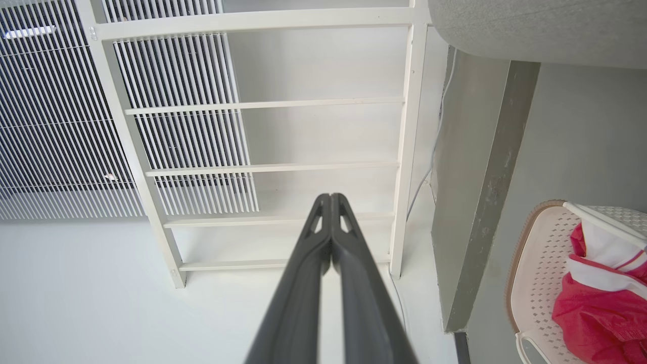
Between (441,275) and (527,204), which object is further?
(441,275)

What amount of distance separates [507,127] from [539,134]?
0.090m

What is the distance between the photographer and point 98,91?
0.757m

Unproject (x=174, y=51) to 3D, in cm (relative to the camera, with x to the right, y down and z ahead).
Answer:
(-41.8, -36.1, 67.5)

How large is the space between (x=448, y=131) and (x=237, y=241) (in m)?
0.856

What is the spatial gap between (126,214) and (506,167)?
4.407 ft

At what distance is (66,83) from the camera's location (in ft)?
2.399

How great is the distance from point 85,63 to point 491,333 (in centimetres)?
145.1

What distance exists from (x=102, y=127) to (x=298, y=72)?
27.58 inches

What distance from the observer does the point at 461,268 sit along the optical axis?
2.410ft

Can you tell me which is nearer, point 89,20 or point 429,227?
point 89,20

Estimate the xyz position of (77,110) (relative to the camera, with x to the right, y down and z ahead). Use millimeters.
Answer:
(-817, -234, 779)

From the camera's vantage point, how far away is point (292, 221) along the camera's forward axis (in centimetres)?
83.4

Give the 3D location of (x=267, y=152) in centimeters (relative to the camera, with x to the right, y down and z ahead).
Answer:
(-22.6, -11.4, 98.8)

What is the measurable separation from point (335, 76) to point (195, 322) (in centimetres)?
103.2

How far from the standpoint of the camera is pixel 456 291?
843 mm

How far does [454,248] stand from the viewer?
750 mm

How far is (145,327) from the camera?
2.897 feet

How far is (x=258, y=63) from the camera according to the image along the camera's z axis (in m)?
0.843

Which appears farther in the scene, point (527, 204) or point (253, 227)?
point (253, 227)

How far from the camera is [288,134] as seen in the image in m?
0.962
